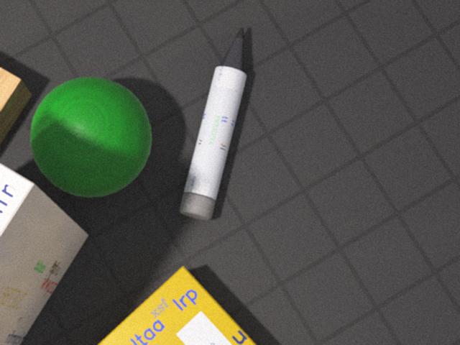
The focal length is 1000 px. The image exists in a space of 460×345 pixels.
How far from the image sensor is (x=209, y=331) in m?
0.536

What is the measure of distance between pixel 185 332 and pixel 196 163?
9.6 cm

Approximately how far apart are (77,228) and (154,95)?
0.329 feet

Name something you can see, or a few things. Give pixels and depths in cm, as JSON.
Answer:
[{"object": "marker", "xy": [215, 133], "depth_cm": 56.7}]

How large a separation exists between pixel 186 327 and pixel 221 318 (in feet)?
0.064

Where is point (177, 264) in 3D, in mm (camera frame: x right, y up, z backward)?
(-30, -53, -571)

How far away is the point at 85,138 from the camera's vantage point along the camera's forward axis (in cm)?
51.8

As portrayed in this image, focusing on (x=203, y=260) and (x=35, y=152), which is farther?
(x=203, y=260)

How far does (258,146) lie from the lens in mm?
585

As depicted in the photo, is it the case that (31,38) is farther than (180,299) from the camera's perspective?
Yes

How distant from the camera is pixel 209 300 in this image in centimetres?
54.0

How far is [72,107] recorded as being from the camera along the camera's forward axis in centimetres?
52.2

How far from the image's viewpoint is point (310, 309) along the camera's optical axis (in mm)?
566

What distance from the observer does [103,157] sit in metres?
0.522

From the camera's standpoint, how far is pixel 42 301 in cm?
55.6

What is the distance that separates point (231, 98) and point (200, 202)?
0.063 m

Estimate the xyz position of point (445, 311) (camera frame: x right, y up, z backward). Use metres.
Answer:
(0.123, -0.079, -0.566)
